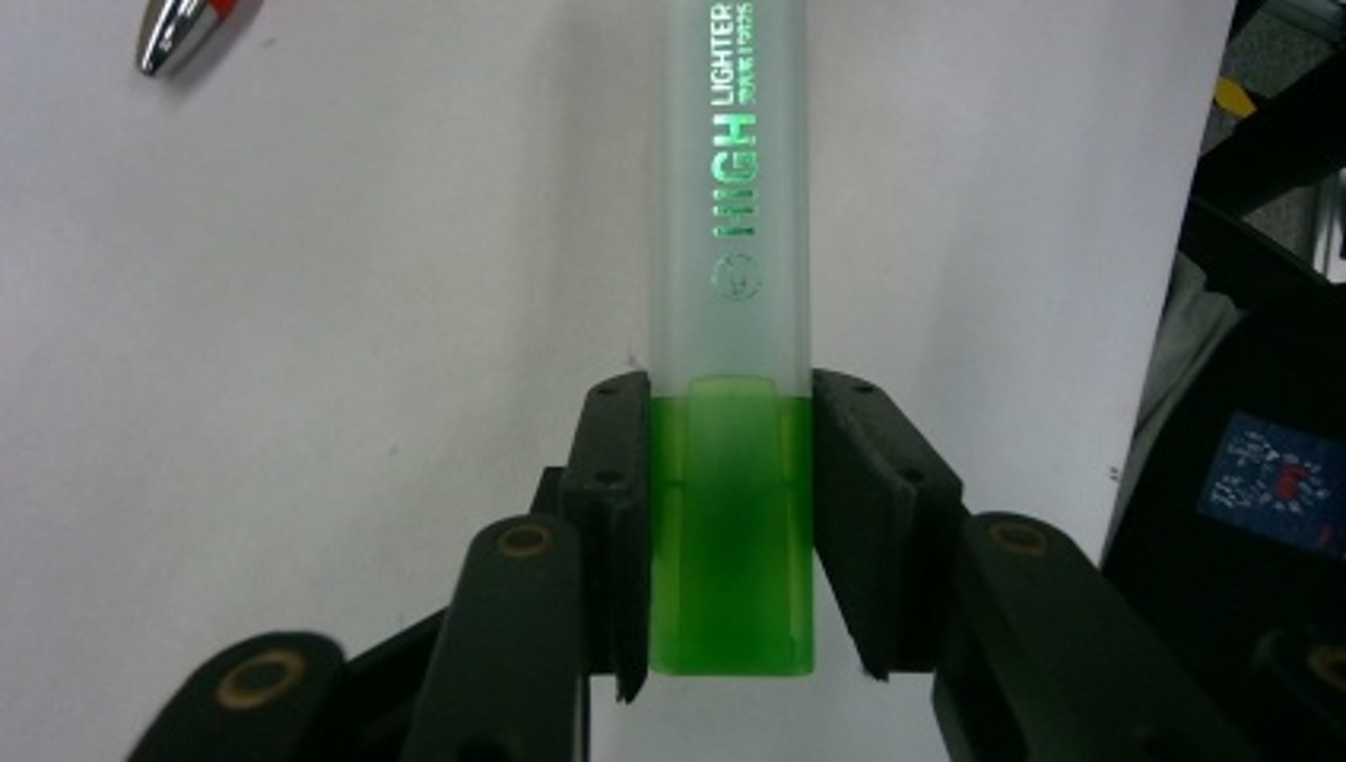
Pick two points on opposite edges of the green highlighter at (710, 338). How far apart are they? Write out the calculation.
True size ≈ 1.9 cm
Opposite edges: (655, 338), (807, 338)
Size in pixels = 807 - 655 = 152 px
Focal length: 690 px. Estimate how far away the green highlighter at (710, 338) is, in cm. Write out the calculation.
Depth = focal length * true size / size in pixels = 690 * 1.9 / 152 = 8.6 cm
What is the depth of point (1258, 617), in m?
0.254
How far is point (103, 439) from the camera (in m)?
0.120
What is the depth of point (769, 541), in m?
0.084
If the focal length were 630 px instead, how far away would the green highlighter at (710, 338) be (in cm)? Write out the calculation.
Depth = focal length * true size / size in pixels = 630 * 1.9 / 152 = 7.9 cm
